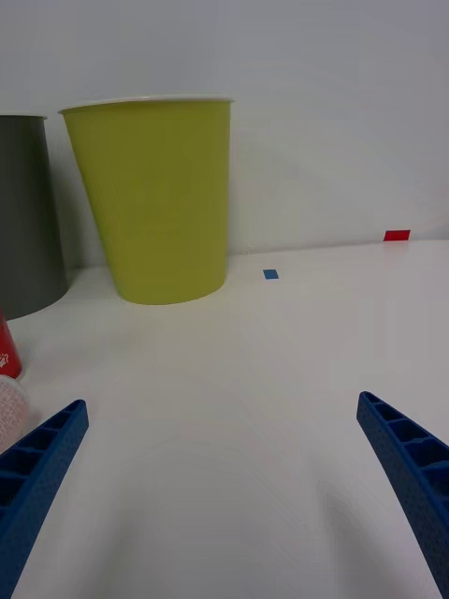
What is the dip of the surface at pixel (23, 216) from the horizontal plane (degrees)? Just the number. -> 84
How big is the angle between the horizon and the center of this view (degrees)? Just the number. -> 25
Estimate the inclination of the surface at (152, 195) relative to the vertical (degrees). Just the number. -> 8
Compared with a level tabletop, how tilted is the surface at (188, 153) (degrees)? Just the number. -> 80
